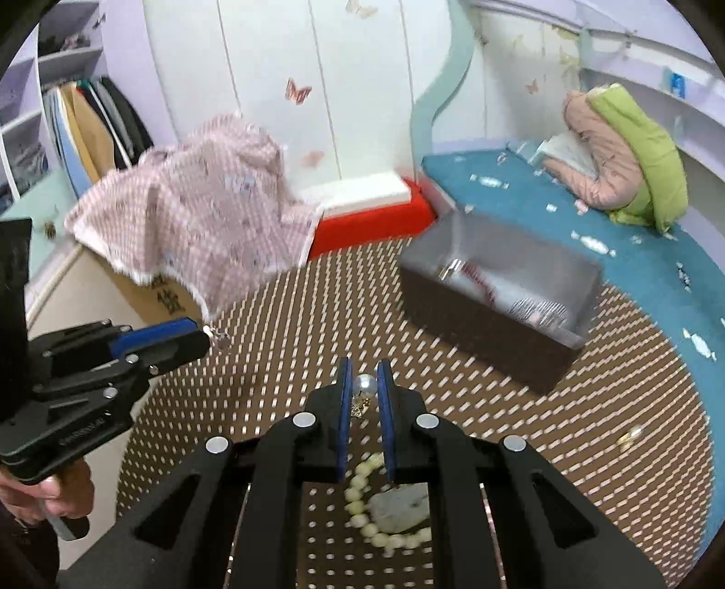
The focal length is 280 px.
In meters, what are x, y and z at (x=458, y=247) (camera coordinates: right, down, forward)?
(0.094, -0.047, 0.265)

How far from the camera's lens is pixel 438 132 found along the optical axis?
1.212 meters

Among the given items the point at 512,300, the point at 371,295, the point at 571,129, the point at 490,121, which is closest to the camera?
the point at 512,300

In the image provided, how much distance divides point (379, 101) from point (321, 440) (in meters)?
1.384

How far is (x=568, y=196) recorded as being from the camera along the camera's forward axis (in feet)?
2.909

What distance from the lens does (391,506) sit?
134mm

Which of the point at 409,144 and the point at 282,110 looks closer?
the point at 282,110

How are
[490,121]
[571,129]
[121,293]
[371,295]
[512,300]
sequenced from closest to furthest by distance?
1. [512,300]
2. [371,295]
3. [121,293]
4. [571,129]
5. [490,121]

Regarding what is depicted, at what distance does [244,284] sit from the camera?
2.523ft

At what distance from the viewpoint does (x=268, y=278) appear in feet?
3.427

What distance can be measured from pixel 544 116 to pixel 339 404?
5.944 feet

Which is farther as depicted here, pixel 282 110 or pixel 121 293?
pixel 282 110

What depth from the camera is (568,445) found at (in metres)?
0.137

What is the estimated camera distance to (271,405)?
0.204m

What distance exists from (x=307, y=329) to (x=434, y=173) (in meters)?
1.128

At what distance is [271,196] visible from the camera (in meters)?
0.997

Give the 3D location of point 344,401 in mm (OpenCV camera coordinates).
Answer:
(-6, 37, 93)

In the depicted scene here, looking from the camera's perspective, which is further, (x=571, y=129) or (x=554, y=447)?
(x=571, y=129)

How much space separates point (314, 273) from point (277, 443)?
25.7 centimetres

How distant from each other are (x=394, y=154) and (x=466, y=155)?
366mm

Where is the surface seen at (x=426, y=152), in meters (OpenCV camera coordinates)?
(0.321, -0.711, 1.264)

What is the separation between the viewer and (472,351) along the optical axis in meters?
0.201

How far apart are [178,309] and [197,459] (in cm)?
94.9
